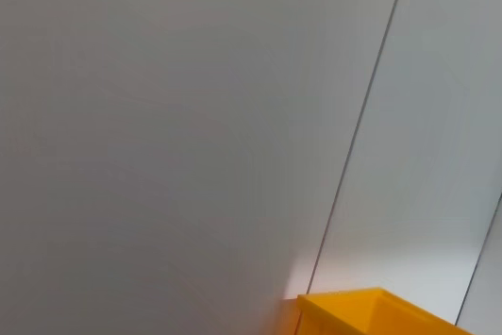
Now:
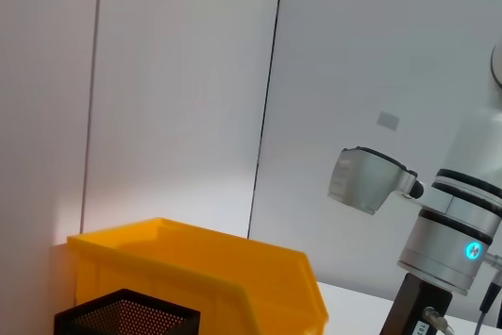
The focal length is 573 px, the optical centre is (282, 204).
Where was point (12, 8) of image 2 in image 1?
[301, 77]
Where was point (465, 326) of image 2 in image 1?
out of view
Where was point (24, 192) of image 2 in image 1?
[271, 247]
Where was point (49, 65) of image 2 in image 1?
[318, 131]
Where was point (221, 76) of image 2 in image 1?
[467, 152]
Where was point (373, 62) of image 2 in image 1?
out of view
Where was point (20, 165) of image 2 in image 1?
[273, 221]
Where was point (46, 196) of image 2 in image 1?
[288, 252]
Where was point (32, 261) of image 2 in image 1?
[262, 312]
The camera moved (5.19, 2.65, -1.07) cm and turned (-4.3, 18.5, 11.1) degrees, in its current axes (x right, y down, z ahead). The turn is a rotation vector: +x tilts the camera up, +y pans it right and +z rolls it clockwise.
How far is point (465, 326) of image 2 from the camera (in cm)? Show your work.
Match in image 1: out of view, so can't triangulate
Depth by eye ≈ 78.4 cm
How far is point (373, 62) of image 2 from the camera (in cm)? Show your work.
Match in image 1: out of view, so can't triangulate
Depth by eye ≈ 85.3 cm
